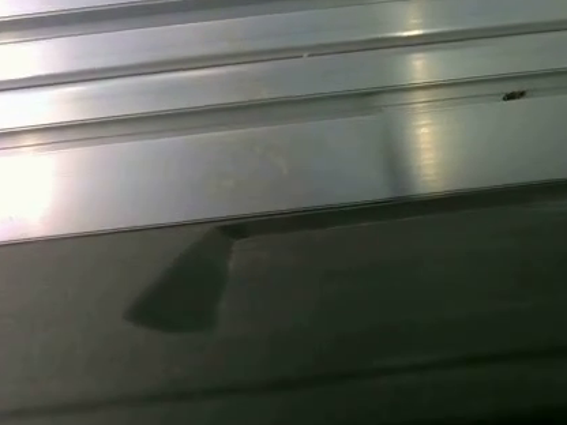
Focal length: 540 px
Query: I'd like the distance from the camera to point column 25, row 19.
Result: 18.8 cm
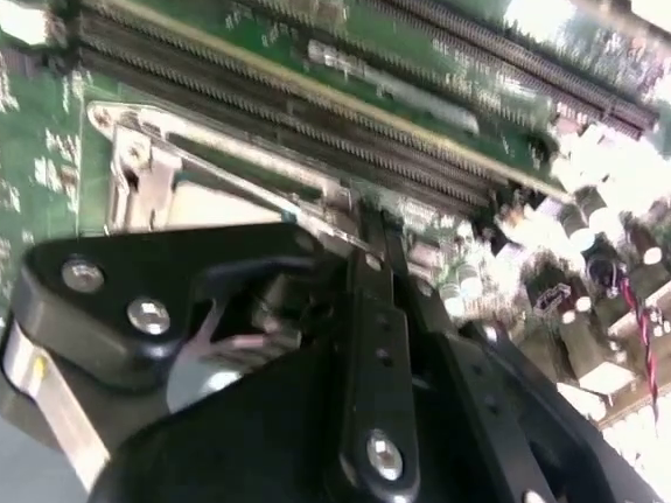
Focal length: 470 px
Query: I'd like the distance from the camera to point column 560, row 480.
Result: 8.8 cm
